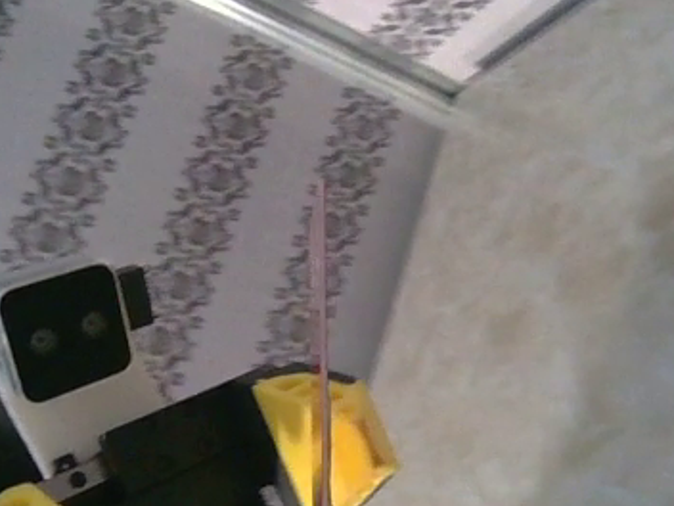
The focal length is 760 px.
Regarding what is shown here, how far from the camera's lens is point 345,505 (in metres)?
0.237

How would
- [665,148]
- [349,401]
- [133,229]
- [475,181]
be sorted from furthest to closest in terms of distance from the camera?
1. [133,229]
2. [475,181]
3. [665,148]
4. [349,401]

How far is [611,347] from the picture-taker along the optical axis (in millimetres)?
432

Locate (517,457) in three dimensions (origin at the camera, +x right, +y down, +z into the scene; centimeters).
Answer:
(11.6, 13.0, 47.3)

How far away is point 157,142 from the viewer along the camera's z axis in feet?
2.556

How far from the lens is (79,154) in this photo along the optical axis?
2.461 feet

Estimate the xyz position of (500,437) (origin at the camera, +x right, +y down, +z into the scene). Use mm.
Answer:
(110, 124, 499)

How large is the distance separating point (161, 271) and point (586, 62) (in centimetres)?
43.6

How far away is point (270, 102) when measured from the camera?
0.827 m

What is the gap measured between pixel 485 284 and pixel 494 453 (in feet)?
0.497

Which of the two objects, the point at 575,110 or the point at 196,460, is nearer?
the point at 196,460

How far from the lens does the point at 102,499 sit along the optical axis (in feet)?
0.830

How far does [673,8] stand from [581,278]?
187 mm

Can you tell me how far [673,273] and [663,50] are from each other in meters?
0.169

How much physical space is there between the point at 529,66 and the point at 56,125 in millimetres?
450

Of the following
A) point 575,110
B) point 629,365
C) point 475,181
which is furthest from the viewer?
point 475,181

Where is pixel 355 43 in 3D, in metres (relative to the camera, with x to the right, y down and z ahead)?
(0.019, -0.225, 0.839)

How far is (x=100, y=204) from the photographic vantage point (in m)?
0.751

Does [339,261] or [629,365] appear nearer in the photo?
[629,365]

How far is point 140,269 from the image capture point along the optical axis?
0.272m

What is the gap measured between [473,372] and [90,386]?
1.195 feet

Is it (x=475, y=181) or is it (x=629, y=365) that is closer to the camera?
(x=629, y=365)

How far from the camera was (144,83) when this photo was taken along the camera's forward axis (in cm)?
78.3
